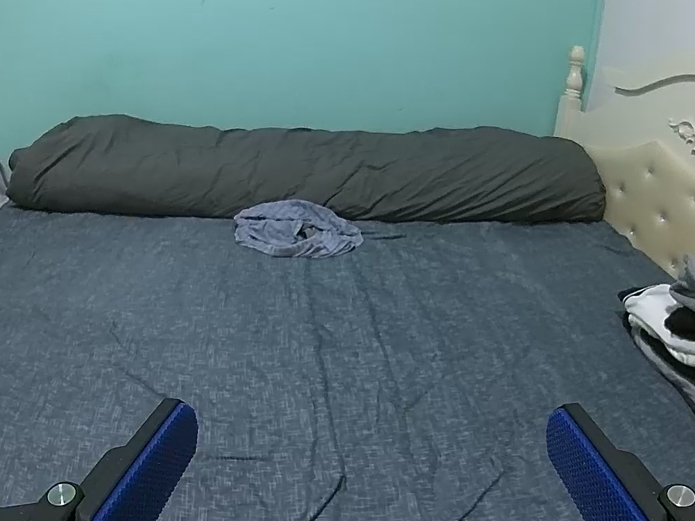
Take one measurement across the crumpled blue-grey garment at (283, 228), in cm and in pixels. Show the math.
Actual span ~ 30.6 cm
Edges: (234, 227), (359, 230)
Span in the image = sqrt((359 - 234)**2 + (230 - 227)**2) = 125 px
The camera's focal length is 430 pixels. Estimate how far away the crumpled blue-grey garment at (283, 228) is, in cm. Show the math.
Distance = focal length * actual span / span in the image = 430 * 30.6 / 125 = 105.3 cm
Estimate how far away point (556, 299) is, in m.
0.89
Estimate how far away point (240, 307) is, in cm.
74.8
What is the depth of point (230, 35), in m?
1.09
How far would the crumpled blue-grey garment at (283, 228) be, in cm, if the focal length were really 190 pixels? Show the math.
Distance = focal length * actual span / span in the image = 190 * 30.6 / 125 = 46.5 cm
